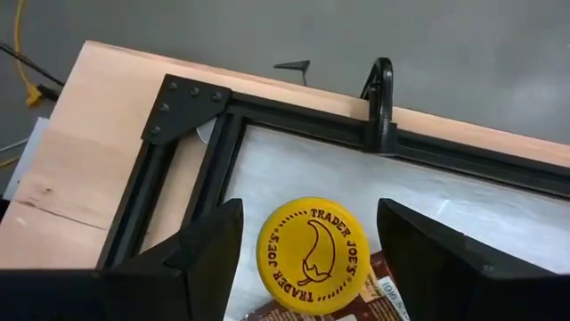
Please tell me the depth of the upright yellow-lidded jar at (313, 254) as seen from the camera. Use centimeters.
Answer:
about 11.8cm
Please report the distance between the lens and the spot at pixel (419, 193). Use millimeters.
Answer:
about 228mm
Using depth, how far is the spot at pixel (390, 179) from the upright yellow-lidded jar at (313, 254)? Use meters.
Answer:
about 0.137m
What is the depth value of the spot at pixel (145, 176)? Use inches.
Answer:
about 9.2in
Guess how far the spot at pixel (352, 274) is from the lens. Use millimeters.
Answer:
about 115mm
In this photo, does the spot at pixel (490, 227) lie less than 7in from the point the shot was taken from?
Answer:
no
